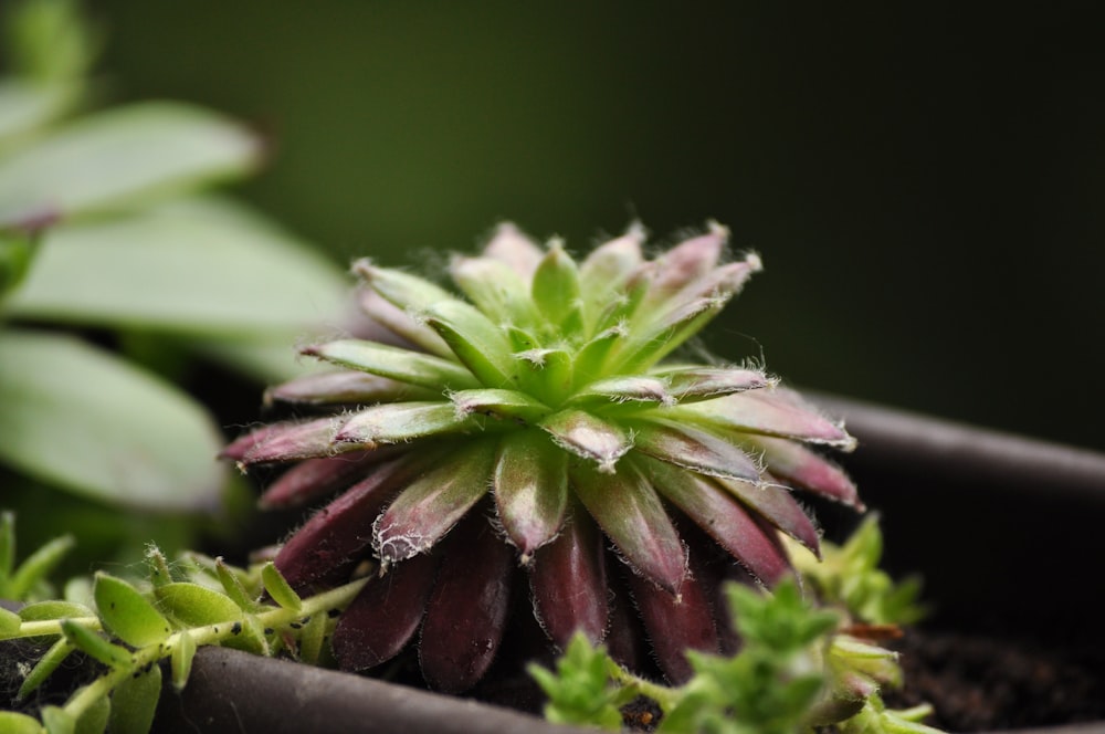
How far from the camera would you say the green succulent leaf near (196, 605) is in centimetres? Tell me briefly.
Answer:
Roughly 13.1 centimetres.
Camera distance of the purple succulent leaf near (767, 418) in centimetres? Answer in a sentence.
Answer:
It's 14.0 centimetres away.
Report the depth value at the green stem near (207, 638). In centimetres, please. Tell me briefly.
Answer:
Looks like 13.0 centimetres.
